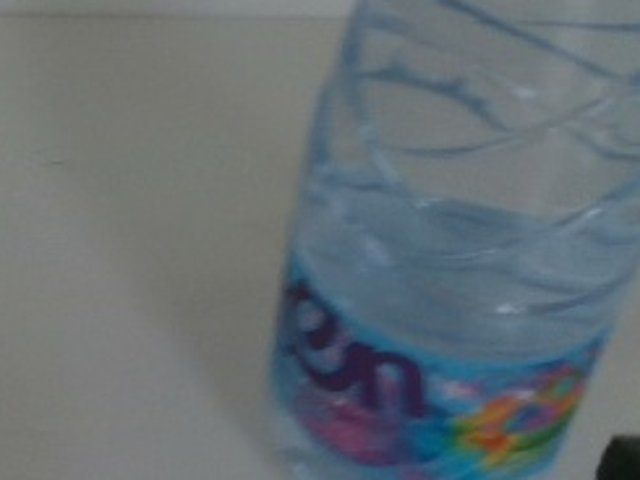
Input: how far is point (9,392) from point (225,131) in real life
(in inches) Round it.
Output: about 5 inches
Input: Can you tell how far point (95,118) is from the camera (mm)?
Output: about 360 millimeters
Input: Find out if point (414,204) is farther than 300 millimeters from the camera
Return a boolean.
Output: false
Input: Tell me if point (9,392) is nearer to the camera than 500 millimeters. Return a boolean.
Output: true
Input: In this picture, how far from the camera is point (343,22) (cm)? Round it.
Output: about 42 centimeters
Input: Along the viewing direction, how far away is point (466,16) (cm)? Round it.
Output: about 18 centimeters
